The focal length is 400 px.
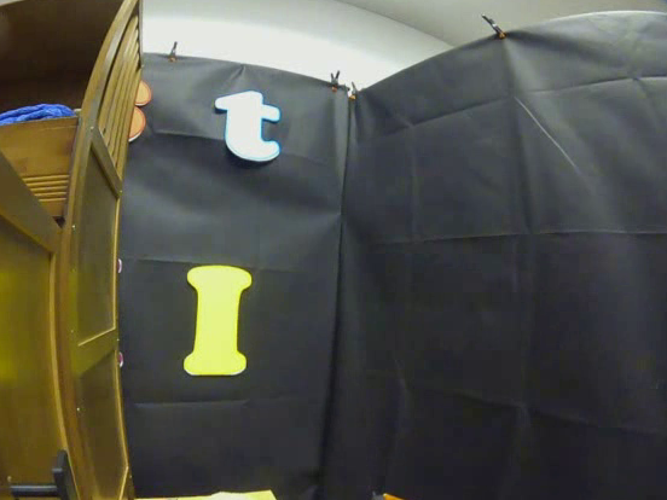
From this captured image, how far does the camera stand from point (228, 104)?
3.523ft

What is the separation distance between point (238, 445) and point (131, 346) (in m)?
0.449

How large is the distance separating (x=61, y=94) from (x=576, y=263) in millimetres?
1160

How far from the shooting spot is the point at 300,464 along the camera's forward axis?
1.025m

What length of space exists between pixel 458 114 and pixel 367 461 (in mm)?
1069

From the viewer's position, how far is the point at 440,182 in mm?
921

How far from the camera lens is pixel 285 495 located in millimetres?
983

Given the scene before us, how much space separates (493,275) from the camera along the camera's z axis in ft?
2.480

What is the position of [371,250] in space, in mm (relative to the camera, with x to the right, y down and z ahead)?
(106, 0, 1077)

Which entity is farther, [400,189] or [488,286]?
[400,189]

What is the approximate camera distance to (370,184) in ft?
3.733

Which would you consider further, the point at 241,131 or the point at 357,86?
the point at 357,86

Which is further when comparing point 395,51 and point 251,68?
point 395,51

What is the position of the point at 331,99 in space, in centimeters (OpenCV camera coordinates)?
(1.3, -61.4, 130.0)

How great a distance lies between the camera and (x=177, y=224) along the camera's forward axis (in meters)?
0.944

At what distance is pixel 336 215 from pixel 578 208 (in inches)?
28.73

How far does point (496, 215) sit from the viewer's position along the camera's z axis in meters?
0.777

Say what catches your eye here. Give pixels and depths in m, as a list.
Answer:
- blue cloth [28, 112]: 0.410 m
